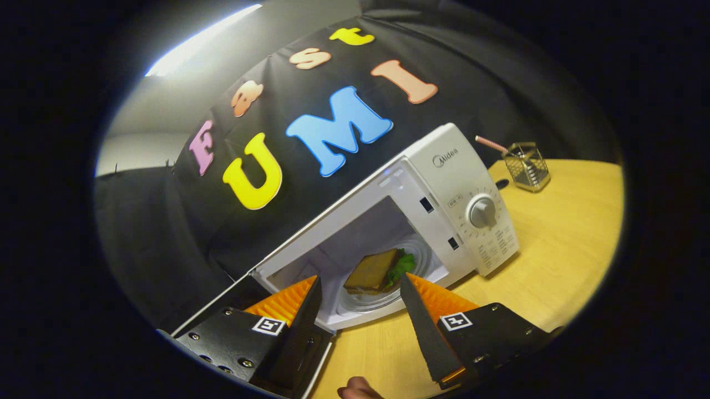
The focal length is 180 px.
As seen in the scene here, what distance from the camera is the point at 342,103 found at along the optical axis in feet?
1.958

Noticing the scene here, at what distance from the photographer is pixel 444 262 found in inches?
8.96

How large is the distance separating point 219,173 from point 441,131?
38.75 inches

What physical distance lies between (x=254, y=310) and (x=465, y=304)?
0.126 metres

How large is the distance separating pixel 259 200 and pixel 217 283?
61.5 centimetres

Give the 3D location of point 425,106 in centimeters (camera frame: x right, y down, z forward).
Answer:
(24.6, -43.2, 55.2)

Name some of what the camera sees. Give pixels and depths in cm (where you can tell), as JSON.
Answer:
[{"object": "food", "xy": [379, 270], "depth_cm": 31.2}, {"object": "open microwave", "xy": [444, 182], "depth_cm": 17.6}, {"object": "glass plate", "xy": [388, 298]}, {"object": "door", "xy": [214, 310]}]

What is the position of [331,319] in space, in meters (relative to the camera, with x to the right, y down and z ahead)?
(-0.059, 0.265, 0.301)

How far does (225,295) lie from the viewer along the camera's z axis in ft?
0.610

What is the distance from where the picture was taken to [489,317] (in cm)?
5.4

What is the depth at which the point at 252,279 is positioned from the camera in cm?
24.6

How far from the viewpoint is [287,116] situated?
2.082 ft

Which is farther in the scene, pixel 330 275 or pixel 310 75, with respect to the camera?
pixel 310 75

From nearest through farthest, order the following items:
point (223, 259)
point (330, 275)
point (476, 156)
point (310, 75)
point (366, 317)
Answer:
point (476, 156)
point (366, 317)
point (330, 275)
point (310, 75)
point (223, 259)

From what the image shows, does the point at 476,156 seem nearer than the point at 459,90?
Yes

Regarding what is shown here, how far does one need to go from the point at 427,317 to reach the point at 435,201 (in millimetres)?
144

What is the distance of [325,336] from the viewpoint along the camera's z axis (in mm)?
275

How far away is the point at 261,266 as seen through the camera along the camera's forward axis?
25.5 cm
